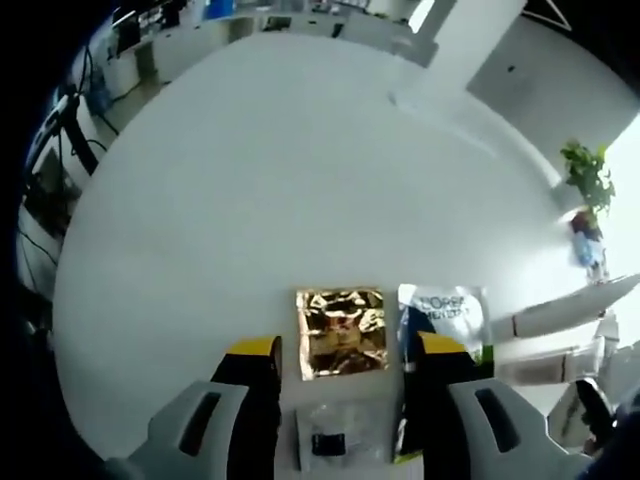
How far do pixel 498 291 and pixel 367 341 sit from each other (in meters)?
0.173

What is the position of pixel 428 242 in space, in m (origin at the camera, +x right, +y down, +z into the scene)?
(0.084, -0.003, 0.189)

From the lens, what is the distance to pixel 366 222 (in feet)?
0.588

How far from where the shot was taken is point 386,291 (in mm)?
158

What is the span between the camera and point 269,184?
0.171 m

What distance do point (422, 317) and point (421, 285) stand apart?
2.8 cm

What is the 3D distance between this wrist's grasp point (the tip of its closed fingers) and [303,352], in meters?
0.028

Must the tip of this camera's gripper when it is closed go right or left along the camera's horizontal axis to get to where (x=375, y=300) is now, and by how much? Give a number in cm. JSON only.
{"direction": "right", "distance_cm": 2.9}

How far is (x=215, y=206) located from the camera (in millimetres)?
150

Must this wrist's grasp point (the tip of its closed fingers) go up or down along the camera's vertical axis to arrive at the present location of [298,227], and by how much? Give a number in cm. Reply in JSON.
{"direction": "up", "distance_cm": 6.4}

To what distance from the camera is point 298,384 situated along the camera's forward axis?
0.115 m

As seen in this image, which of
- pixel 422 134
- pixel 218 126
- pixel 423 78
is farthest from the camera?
pixel 423 78

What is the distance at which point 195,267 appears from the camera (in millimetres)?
127

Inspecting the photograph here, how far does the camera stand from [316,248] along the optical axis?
0.519ft

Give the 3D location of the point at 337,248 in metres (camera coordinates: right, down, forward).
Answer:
(-0.002, 0.002, 0.163)

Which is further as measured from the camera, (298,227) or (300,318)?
(298,227)

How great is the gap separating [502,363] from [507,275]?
0.365 feet

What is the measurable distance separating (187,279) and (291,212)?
97 millimetres

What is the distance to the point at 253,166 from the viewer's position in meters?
0.175

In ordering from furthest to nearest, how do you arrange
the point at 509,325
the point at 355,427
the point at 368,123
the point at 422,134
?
1. the point at 422,134
2. the point at 368,123
3. the point at 509,325
4. the point at 355,427

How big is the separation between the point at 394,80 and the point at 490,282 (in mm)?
471

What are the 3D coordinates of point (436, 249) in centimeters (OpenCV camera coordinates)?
(9.2, 0.4, 18.8)

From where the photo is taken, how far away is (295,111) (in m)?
0.224

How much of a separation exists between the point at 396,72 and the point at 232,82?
0.434 meters

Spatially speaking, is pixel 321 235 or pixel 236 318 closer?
pixel 236 318

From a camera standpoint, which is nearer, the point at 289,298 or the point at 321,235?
the point at 289,298

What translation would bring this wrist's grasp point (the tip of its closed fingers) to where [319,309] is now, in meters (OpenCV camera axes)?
(-0.011, -0.007, 0.014)
